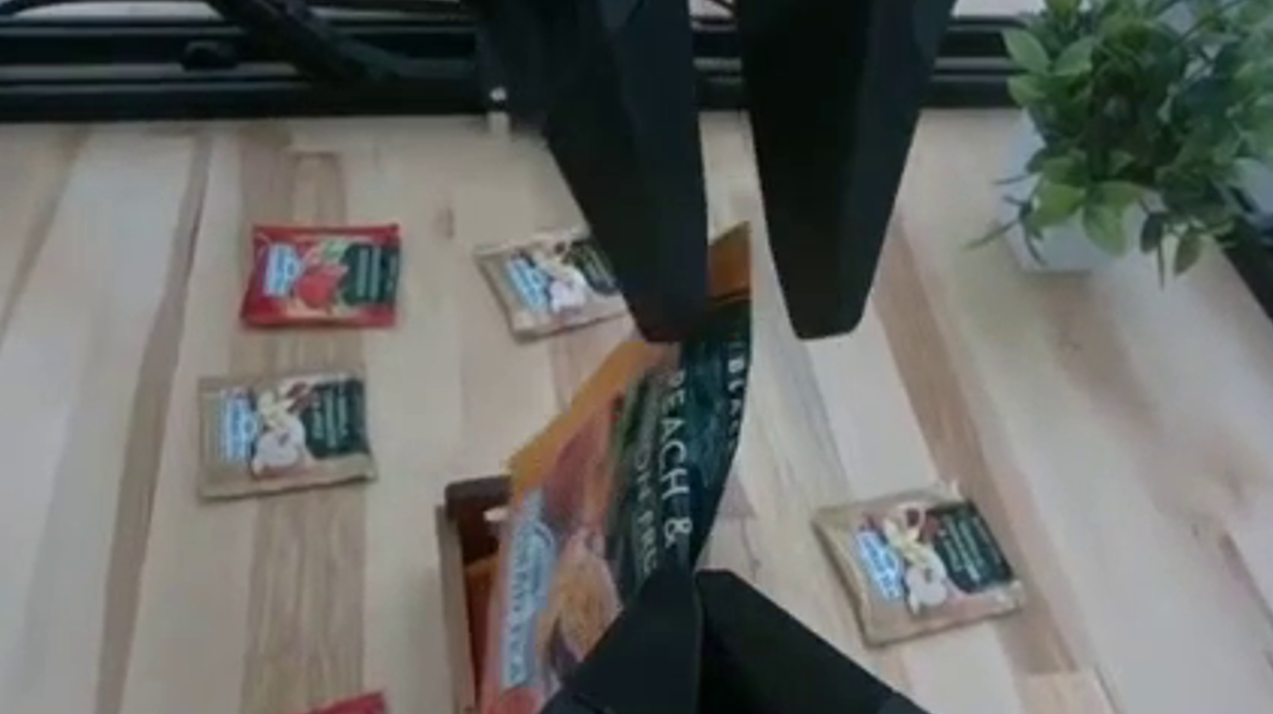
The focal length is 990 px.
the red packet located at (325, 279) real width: 7.4 centimetres
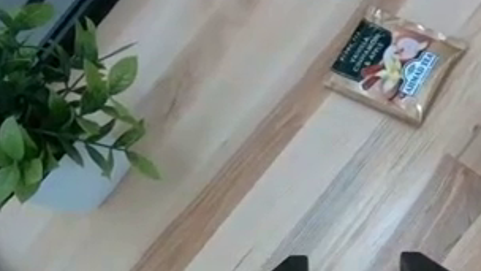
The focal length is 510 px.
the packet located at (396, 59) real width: 7.3 centimetres
